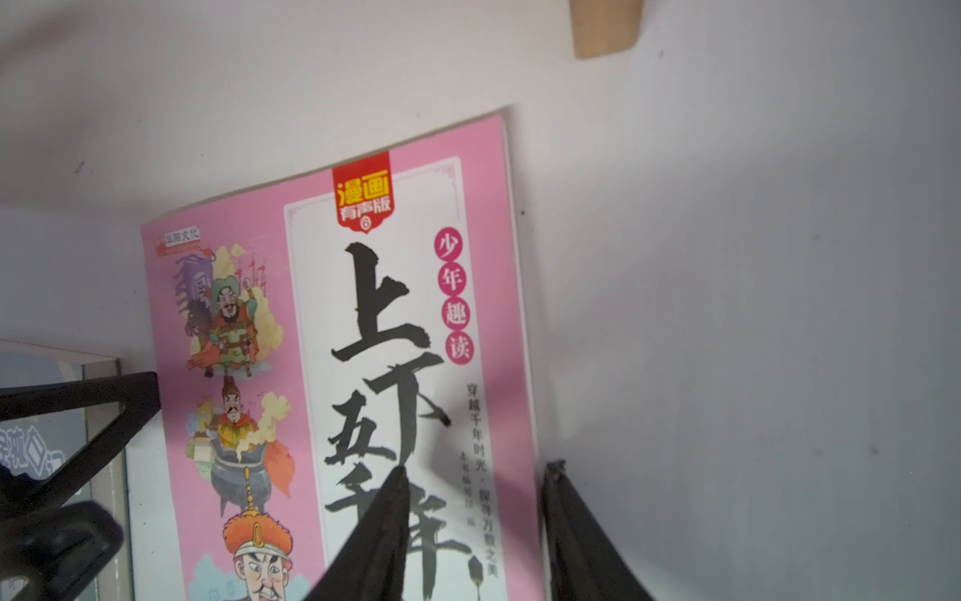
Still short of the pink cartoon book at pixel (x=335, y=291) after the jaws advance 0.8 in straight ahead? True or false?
True.
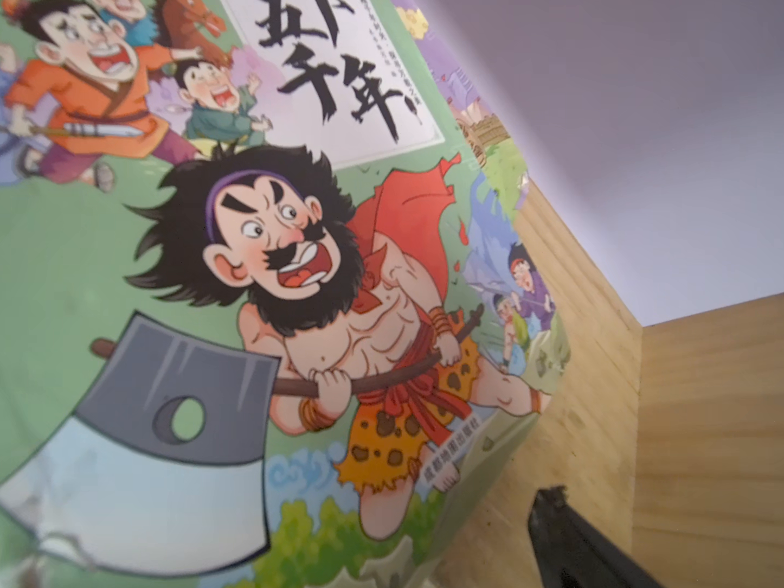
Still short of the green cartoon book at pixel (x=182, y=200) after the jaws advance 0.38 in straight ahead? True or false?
True.
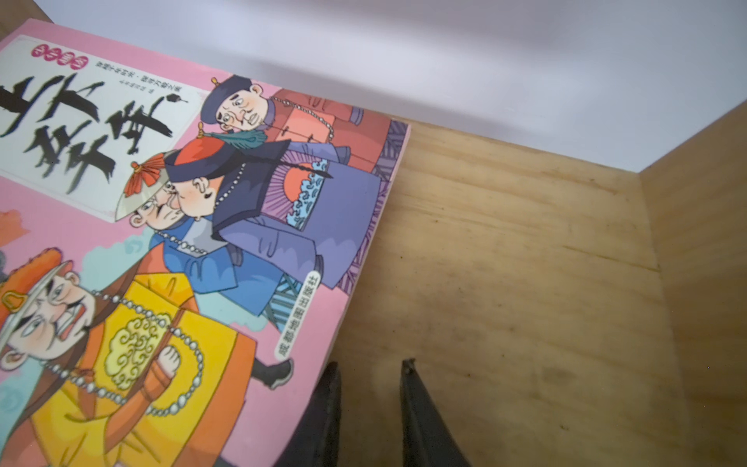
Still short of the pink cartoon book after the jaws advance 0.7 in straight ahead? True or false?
True.
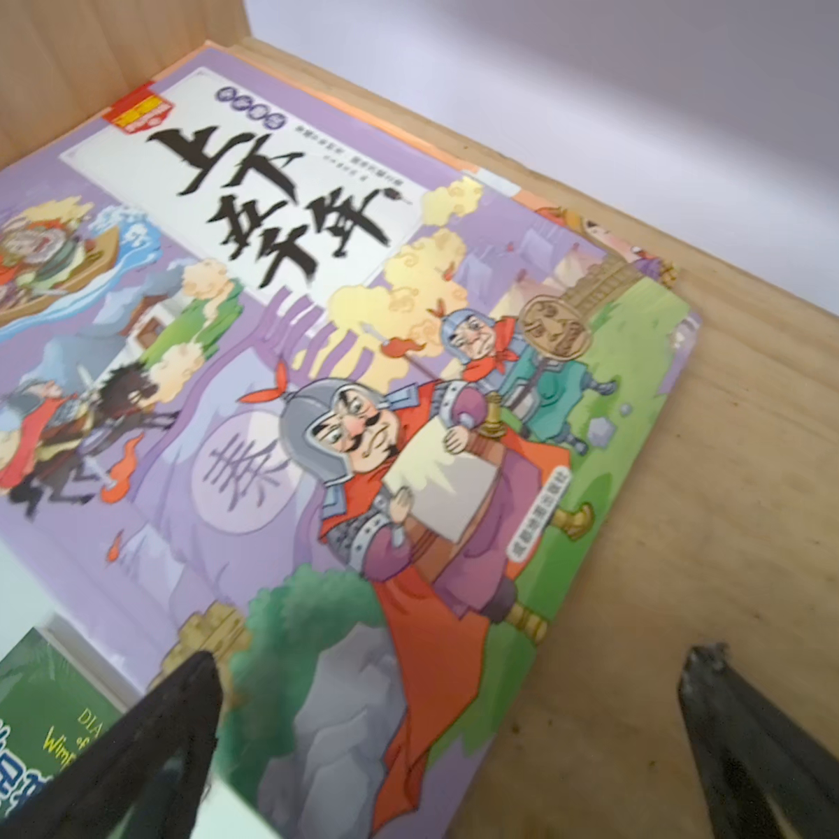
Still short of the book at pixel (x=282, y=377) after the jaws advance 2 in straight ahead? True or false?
True.
